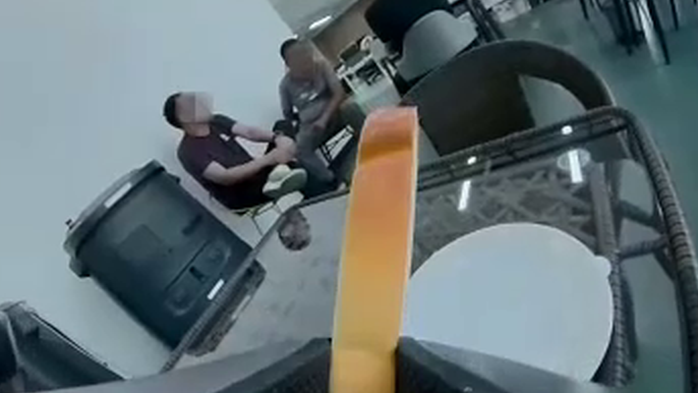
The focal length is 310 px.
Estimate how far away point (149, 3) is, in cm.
198.5
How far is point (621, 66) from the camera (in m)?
1.330
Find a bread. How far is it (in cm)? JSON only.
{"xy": [371, 261], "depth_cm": 10.6}
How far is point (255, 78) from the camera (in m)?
2.561
